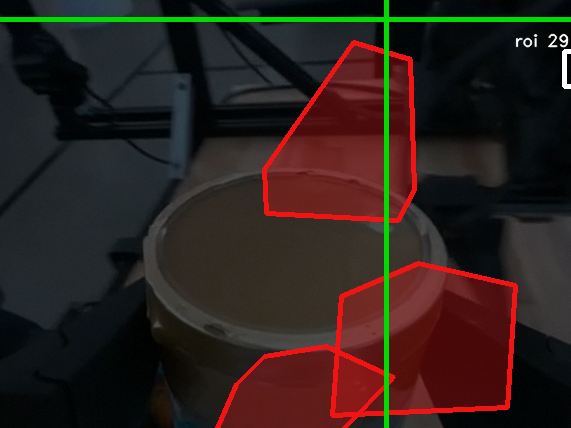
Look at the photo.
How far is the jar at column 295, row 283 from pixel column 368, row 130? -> 59.6 centimeters
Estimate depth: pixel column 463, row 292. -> 42.3 centimeters
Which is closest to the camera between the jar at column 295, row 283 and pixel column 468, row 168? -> the jar at column 295, row 283
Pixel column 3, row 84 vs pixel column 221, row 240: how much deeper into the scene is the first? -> 329.5 centimeters
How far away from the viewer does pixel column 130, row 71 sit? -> 325.6 centimeters
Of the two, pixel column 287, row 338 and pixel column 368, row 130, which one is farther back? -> pixel column 368, row 130
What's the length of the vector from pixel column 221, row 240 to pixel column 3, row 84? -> 413.3 centimeters
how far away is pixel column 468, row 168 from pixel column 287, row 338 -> 55.5 centimeters
